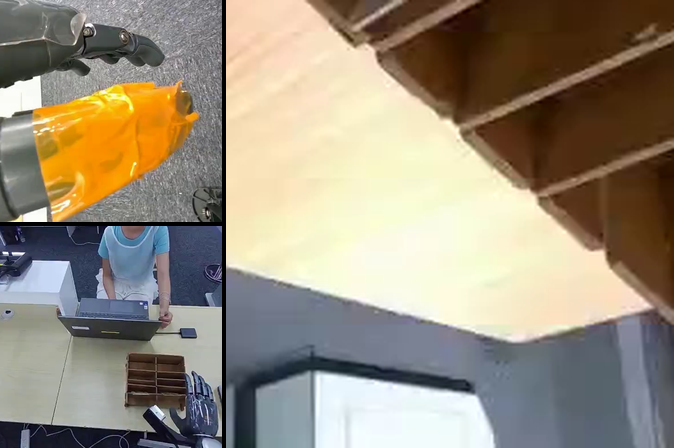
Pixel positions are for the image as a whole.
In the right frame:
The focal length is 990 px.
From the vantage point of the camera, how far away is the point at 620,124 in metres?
0.208

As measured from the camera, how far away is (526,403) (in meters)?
1.600

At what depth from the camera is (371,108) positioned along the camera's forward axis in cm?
39.9

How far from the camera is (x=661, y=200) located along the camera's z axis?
0.256 m

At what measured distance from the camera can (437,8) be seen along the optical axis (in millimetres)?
186

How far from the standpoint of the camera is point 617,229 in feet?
0.779
